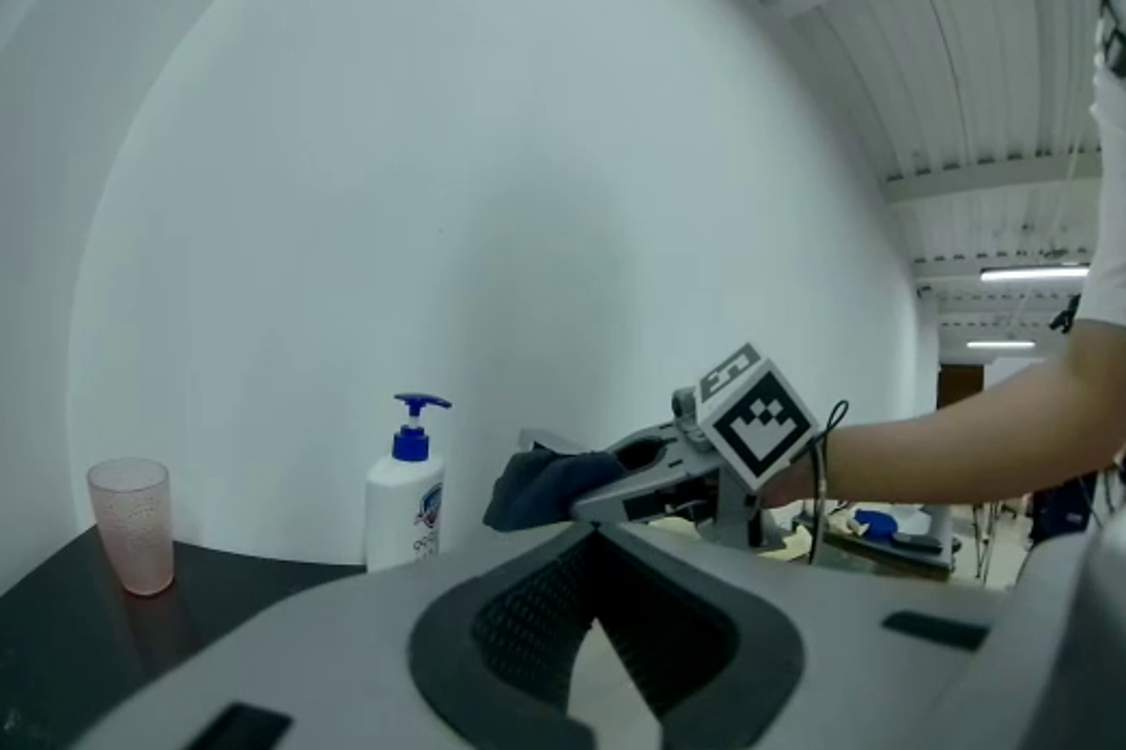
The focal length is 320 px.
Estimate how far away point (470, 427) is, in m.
0.360
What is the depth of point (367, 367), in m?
0.300
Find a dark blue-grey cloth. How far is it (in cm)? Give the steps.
Position in the image: (539, 485)
Endpoints: (492, 496), (625, 471)
Size in pixels = sqrt((625 - 492)^2 + (496 - 471)^2) = 135 px
True size ≈ 10.7 cm
Depth = focal length * true size / size in pixels = 320 * 10.7 / 135 = 25.4 cm
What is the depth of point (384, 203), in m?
0.302
